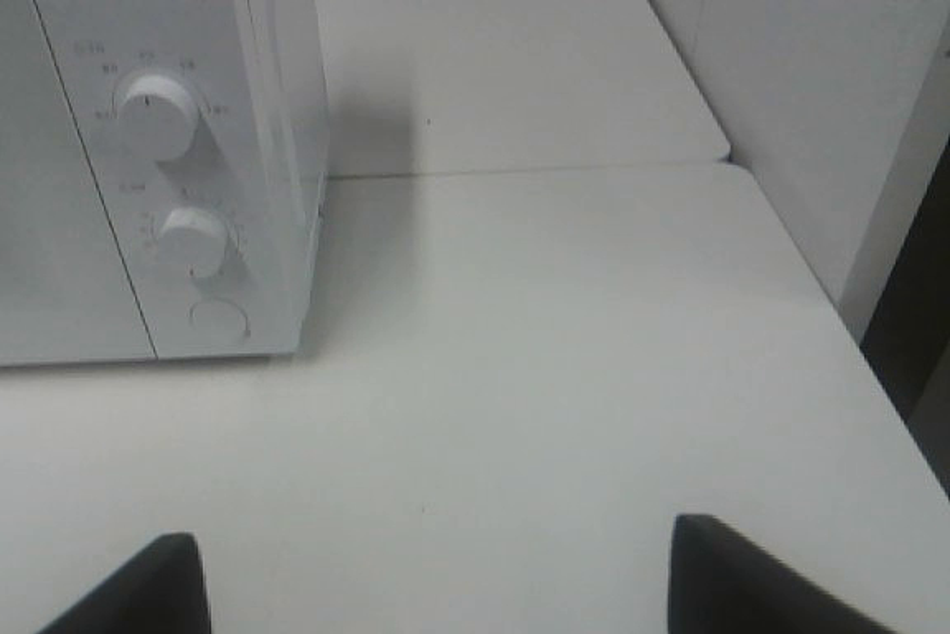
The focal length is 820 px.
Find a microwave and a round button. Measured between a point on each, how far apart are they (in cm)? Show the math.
Microwave: pixel (112, 160), depth ≈ 43.2 cm
Round button: pixel (155, 108), depth ≈ 39.8 cm
Gap in the image plane ≈ 3.7 cm
Depth gap = 43.2 - 39.8 = 3.4 cm
Total distance = √(gap in the image plane² + depth gap²) = √(3.7² + 3.4²) = 5.0 cm
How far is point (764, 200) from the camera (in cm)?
66.4
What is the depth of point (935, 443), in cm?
54.2
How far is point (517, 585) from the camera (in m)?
0.418
